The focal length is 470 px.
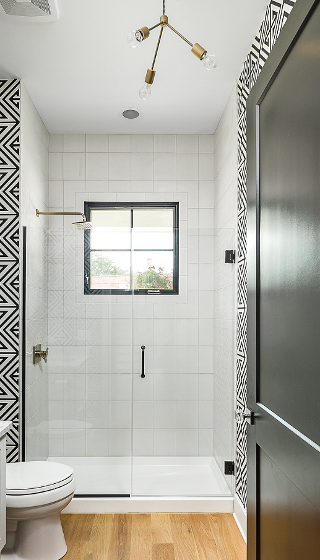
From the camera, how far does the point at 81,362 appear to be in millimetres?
3010

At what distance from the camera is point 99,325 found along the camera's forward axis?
3031 mm

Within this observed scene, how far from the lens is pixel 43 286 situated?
3080 mm

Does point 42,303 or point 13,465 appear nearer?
point 13,465

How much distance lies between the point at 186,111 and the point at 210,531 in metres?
2.75

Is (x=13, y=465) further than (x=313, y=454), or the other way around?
(x=13, y=465)

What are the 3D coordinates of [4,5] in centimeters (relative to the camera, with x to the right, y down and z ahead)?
(-71, -125, 220)

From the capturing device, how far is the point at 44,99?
321 cm

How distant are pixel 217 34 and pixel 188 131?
1.34 m

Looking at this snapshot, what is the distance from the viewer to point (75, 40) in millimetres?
2493

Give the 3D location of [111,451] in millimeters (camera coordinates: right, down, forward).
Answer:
(-316, 1108, 2955)

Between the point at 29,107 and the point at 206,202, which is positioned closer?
the point at 29,107

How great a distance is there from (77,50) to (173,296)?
5.04 ft

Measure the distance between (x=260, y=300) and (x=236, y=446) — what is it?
146 cm

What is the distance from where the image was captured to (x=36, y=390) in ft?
9.63

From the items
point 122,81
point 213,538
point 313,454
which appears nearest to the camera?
point 313,454

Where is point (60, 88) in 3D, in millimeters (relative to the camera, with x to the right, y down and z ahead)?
(-632, -1223, 3048)

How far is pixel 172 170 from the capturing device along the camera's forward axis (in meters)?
3.82

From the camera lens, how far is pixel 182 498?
2819mm

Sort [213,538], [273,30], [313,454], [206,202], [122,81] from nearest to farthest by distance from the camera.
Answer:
[313,454] < [273,30] < [213,538] < [122,81] < [206,202]

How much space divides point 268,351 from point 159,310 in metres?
1.53

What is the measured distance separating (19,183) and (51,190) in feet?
2.88

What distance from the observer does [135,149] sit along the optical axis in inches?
151
